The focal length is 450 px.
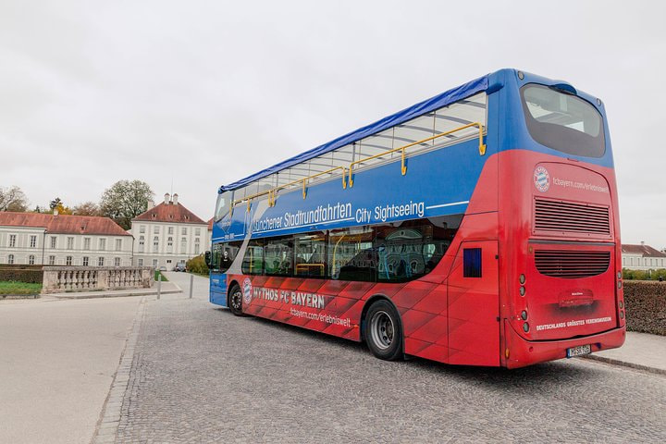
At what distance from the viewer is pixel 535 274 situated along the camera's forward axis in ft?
18.0

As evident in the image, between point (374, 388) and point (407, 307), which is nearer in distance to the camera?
point (374, 388)

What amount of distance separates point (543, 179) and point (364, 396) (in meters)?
3.47

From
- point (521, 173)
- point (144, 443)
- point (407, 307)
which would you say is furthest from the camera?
point (407, 307)

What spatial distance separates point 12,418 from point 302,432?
2909 mm

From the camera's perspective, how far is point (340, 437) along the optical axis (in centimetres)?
405

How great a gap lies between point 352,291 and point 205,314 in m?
7.46

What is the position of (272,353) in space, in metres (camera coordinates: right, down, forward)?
(-1.06, 2.30, 7.84)

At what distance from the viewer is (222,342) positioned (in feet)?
29.2

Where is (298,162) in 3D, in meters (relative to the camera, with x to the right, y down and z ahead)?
(-0.79, -1.36, 10.23)

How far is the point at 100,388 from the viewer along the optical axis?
570 centimetres

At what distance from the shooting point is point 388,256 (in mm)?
7367

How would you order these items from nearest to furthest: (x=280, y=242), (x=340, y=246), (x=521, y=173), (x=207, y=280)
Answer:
(x=521, y=173) → (x=340, y=246) → (x=280, y=242) → (x=207, y=280)

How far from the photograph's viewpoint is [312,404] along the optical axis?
4.98 metres

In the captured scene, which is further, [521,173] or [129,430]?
[521,173]

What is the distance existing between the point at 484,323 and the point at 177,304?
46.1 ft

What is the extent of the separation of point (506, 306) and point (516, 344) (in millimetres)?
448

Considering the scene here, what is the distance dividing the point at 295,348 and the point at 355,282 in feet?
5.68

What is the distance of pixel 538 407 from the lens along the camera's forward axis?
200 inches

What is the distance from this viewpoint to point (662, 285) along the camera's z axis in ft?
31.9

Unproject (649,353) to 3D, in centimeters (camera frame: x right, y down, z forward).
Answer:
(555, 231, 788)

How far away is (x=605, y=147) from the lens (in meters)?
6.53
